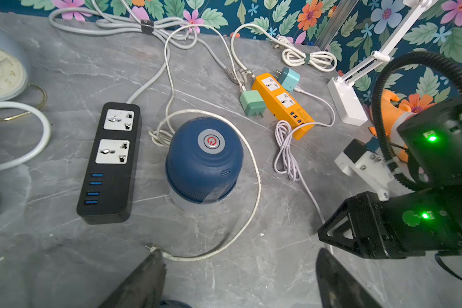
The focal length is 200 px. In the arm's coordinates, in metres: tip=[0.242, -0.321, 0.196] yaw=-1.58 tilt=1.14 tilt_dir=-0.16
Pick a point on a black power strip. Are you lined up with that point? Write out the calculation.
Black power strip: at (109, 161)
Going straight down, the gripper lands at: (193, 286)
Offset right in the picture: about -0.127 m
Offset up in the picture: about 0.118 m
Picture right, in the arm's axes = (cos(yaw), sin(yaw)) = (cos(-1.58), sin(-1.58)) = (-0.009, -1.000)
Picture up, in the arm's axes = (-sin(yaw), cos(yaw)) = (1.000, -0.009)
Move = offset right * picture right + offset up * picture up = -0.127 * (-0.009, -1.000) + 0.118 * (1.000, -0.009) = (0.119, 0.126) m
Target = tip + move = (0.242, -0.321) + (0.119, 0.126) = (0.361, -0.195) m
Distance to move = sqrt(0.119^2 + 0.126^2) = 0.173 m
Lined up (within 0.02 m)? 0.173 >= 0.02, so no
